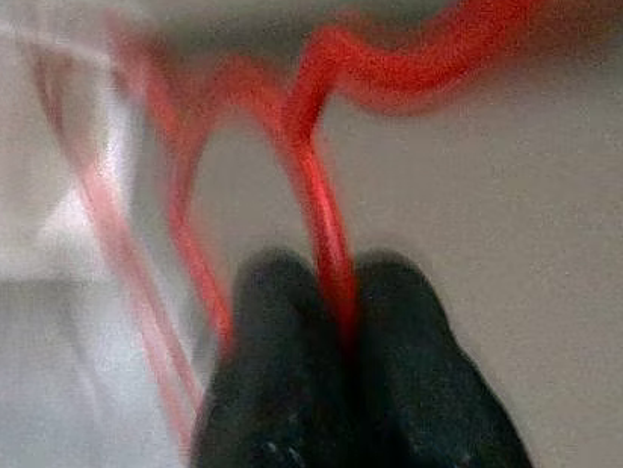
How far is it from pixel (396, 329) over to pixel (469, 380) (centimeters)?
Estimated: 1.0cm.

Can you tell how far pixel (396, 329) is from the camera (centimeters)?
It's roughly 7.3cm from the lens.

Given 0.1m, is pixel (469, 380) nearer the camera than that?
Yes

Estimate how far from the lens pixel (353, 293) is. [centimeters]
I'd estimate 8.2cm.

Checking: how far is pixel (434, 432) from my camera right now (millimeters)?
Depth: 61mm.

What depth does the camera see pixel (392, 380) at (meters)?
Its depth is about 0.066m.

